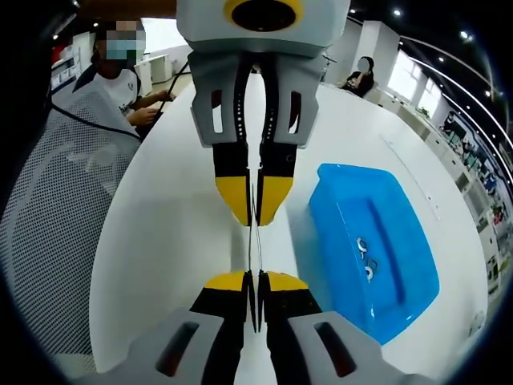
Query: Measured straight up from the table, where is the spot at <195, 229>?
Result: Roughly 0.0 cm.
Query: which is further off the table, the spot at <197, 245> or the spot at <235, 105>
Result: The spot at <235, 105>.
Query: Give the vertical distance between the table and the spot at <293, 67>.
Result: Roughly 13.6 cm.
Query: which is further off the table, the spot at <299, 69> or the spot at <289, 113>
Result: The spot at <299, 69>.
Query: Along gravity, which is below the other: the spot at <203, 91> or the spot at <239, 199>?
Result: The spot at <239, 199>.
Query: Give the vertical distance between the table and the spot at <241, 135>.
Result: Roughly 9.1 cm.
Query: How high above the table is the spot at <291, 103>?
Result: Roughly 11.3 cm.
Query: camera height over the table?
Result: Roughly 14.8 cm.
